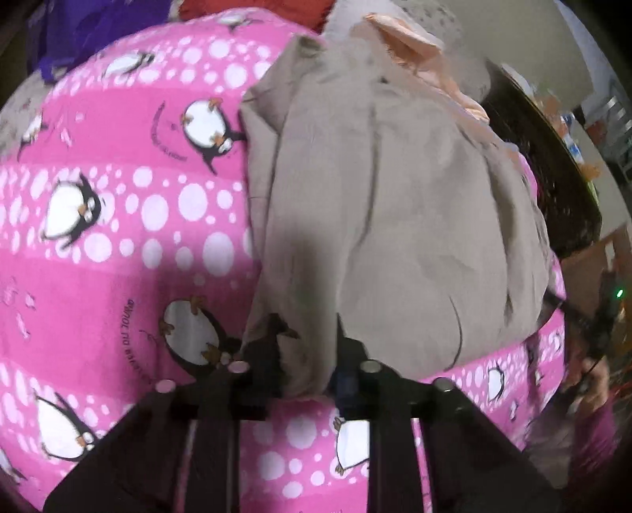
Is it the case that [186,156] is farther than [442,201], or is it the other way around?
[442,201]

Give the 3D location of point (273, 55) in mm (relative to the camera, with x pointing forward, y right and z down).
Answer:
(147, -25, -165)

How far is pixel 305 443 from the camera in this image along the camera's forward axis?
114mm

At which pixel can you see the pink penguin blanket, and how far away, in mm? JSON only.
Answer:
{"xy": [119, 237], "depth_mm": 106}

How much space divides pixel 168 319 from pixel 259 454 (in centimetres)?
9.1

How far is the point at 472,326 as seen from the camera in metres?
0.15

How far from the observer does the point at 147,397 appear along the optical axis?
2.29 inches

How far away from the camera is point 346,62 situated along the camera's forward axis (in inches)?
5.43

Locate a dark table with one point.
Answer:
(553,178)

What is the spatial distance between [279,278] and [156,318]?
2.74 inches

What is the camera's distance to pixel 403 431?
0.159 ft

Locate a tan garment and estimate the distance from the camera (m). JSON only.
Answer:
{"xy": [395, 205], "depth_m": 0.144}

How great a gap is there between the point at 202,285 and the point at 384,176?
128 millimetres

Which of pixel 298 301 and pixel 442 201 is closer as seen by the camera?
pixel 298 301

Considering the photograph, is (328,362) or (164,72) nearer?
(328,362)

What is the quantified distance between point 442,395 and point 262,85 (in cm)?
19.1

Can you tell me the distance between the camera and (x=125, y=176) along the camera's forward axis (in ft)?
0.37

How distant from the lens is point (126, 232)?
0.11 meters

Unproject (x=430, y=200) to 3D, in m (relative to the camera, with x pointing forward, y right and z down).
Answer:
(0.152, 0.090, -0.041)

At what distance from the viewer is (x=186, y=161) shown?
0.13 meters
